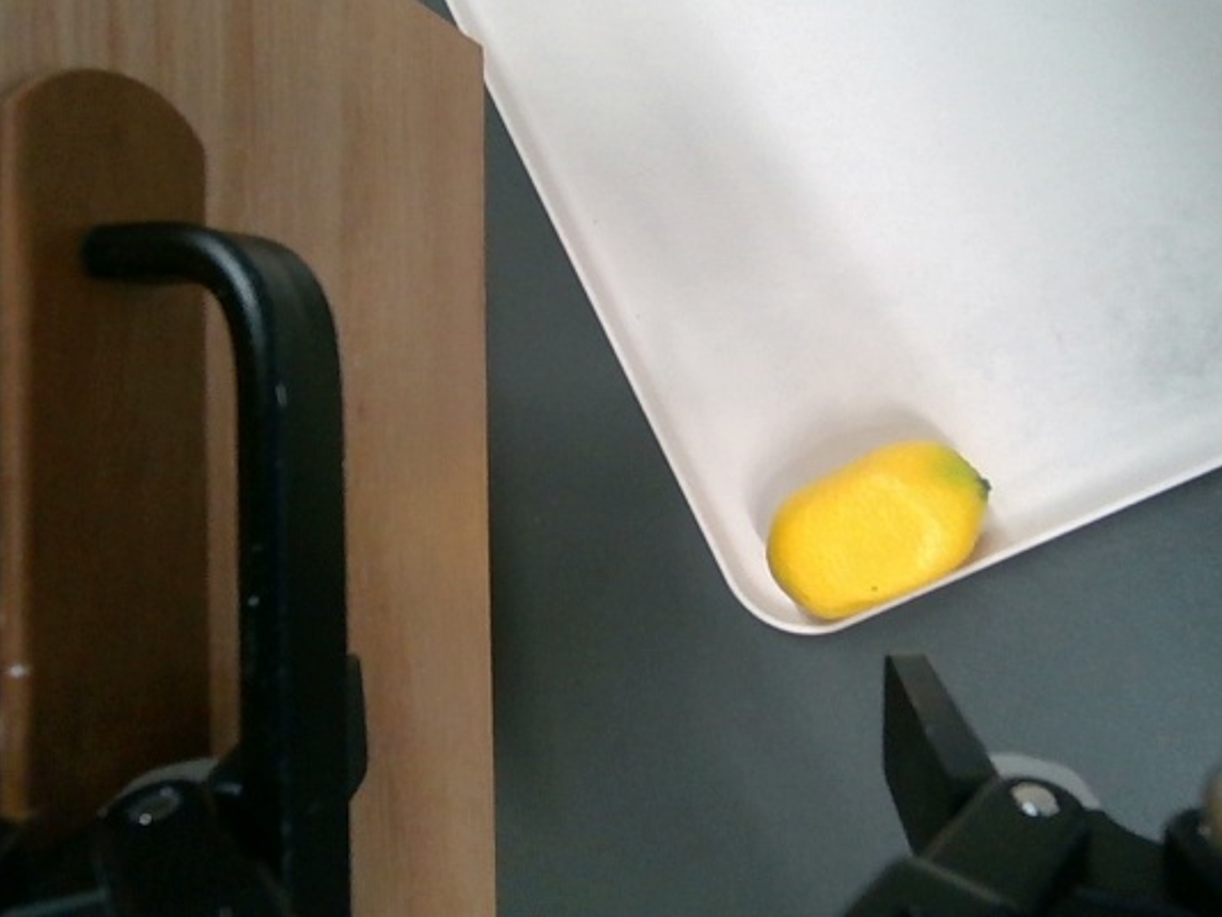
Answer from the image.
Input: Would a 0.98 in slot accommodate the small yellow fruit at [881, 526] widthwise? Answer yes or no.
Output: no
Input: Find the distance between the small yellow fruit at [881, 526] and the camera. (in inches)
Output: 12.0
